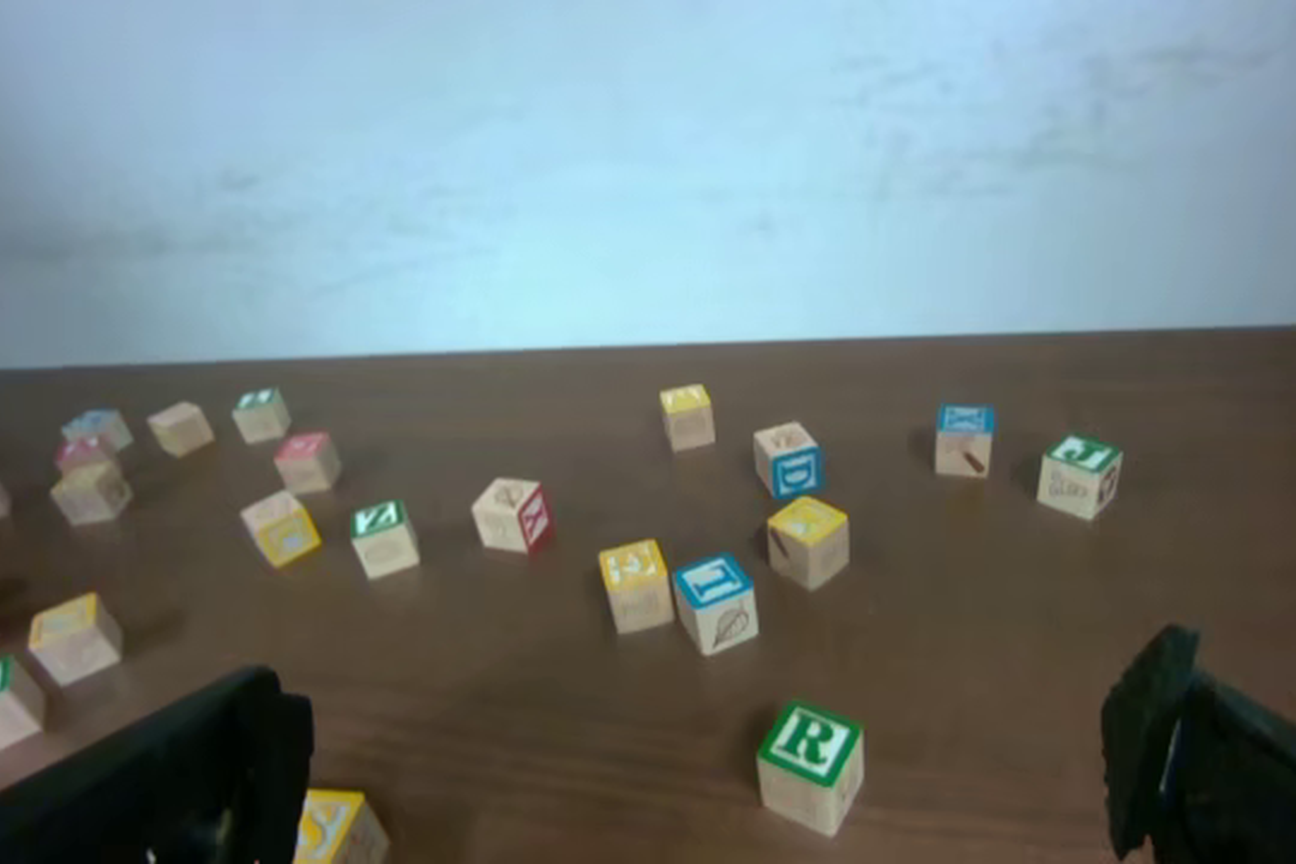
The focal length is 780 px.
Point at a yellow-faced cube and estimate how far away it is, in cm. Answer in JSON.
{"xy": [279, 524], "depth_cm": 47.1}
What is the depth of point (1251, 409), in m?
0.480
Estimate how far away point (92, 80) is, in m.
0.659
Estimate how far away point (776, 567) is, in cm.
41.0
